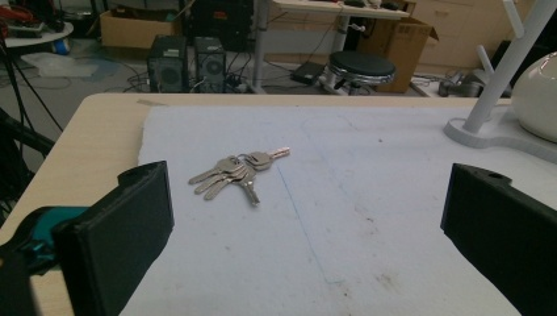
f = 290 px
Now find how far the point at <296, 105> is from the point at <382, 235>.
A. 15.1 cm
B. 34.7 cm
C. 22.9 cm
Answer: C
Looking at this photo, what's the depth of the point at <382, 235>?
A. 2.9 cm
B. 5.8 cm
C. 23.3 cm
D. 11.6 cm
Answer: C
Report the depth value at the point at <292, 235>.
A. 22.1 cm
B. 11.0 cm
Answer: A
Please report the distance between the lens and the point at <189, 184>.
A. 25.0 cm
B. 34.9 cm
Answer: A
Depth reading at the point at <506, 249>?
A. 29.8 cm
B. 7.2 cm
C. 60.4 cm
D. 14.7 cm
Answer: B
Tell me if the point at <296, 105> is beyond 55 cm from the camera.
A. Yes
B. No
Answer: B
